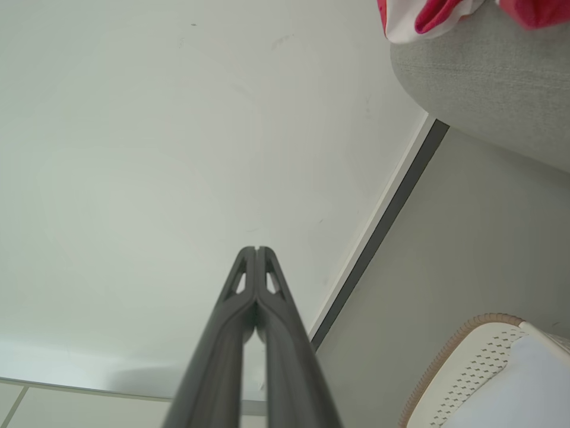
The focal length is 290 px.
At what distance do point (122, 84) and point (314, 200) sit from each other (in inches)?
19.02

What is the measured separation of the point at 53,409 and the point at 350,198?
40.55 inches

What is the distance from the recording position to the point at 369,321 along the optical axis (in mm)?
817

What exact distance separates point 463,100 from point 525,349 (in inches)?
12.55

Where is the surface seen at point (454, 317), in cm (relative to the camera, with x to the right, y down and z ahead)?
(33.0, 20.3, 57.2)

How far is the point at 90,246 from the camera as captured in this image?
0.706 metres

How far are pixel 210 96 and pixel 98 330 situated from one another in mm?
787

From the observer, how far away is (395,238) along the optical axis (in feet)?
2.641

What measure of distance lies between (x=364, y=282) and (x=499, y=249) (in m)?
0.412

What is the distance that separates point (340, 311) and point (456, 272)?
45.0 cm

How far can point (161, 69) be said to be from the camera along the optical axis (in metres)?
0.565

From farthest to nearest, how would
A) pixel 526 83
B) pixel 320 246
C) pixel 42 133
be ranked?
1. pixel 320 246
2. pixel 42 133
3. pixel 526 83

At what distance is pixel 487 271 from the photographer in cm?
53.7

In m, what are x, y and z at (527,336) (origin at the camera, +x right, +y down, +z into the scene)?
(0.299, 0.150, 0.358)

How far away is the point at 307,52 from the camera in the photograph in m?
0.590

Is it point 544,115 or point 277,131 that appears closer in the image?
point 544,115

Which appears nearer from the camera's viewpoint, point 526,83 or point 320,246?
point 526,83

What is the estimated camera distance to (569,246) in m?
0.428

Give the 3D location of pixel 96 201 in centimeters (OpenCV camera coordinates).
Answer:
(-45.4, -3.2, 65.9)

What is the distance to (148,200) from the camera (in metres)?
0.676

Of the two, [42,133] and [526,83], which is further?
[42,133]

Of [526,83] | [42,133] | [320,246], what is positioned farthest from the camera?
[320,246]

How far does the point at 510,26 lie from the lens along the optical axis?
0.212m
